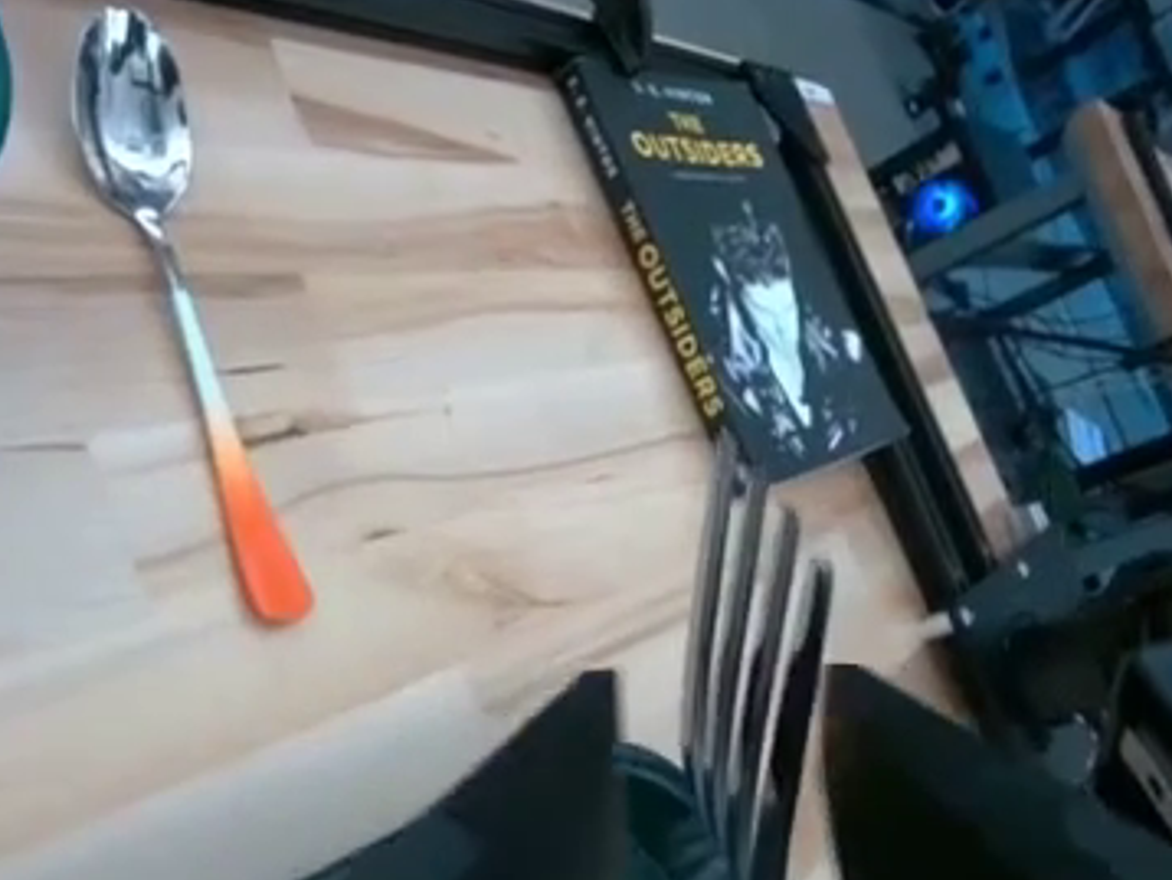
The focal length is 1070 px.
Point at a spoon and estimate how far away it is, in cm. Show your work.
Pixel: (129, 112)
Edges: (104, 12), (259, 618)
Span in pixels = √((259 - 104)² + (618 - 12)²) = 626 px
Actual span ≈ 16.4 cm
Distance from the camera = focal length × actual span / span in pixels = 1070 × 16.4 / 626 = 28.0 cm
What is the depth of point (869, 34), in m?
3.726
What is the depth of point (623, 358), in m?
0.444
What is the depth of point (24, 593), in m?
0.236
